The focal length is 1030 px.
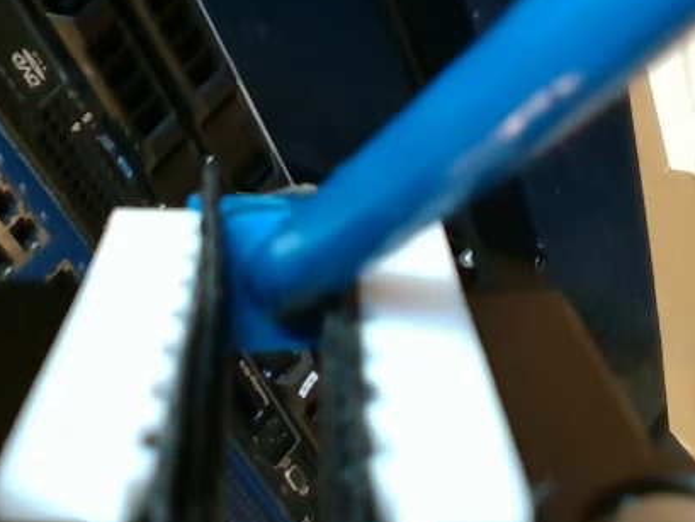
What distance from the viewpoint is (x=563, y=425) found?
0.077 meters

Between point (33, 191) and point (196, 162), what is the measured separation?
0.211 feet

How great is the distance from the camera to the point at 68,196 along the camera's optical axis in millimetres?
360

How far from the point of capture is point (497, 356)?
8.5cm

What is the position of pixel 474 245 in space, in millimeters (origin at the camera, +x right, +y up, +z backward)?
(73, 9, -599)

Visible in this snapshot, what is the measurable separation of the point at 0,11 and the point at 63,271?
9.8 cm

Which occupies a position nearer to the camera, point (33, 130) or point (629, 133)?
point (33, 130)

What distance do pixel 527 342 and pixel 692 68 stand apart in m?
0.333

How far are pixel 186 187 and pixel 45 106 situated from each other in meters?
0.069

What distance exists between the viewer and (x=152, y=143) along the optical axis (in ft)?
1.218

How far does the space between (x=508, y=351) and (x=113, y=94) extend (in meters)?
0.290

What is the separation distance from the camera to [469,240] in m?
0.595

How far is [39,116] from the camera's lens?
1.113ft

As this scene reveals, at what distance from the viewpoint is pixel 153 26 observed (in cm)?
35.1

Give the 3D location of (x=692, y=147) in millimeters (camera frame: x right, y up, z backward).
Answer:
(136, 45, -419)

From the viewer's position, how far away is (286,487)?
49.4 cm

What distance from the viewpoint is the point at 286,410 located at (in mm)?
472

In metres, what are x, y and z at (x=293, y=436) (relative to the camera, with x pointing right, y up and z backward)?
(-0.025, -0.081, -0.482)

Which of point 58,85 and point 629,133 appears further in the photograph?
point 629,133

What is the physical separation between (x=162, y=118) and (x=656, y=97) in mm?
194
